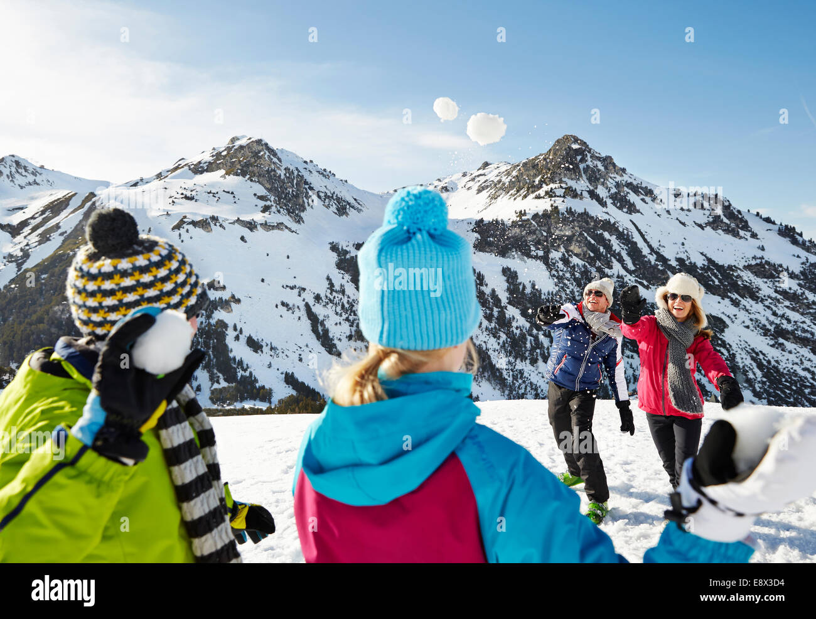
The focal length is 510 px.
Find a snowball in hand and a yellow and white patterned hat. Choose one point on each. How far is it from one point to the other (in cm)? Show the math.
Snowball in hand: pixel (163, 344), depth ≈ 76.9 cm
Yellow and white patterned hat: pixel (127, 274), depth ≈ 91.1 cm
Gap across the image ≈ 17.7 cm
Depth gap = 91.1 - 76.9 = 14.2 cm
Distance = sqrt(gap across the image^2 + depth gap^2) = sqrt(17.7^2 + 14.2^2) = 22.7 cm
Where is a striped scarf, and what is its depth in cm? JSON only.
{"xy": [196, 478], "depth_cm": 89.7}
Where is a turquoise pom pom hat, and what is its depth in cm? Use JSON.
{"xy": [416, 277], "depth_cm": 80.1}
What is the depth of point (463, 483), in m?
0.69
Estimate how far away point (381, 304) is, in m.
0.80
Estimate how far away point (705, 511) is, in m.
0.64
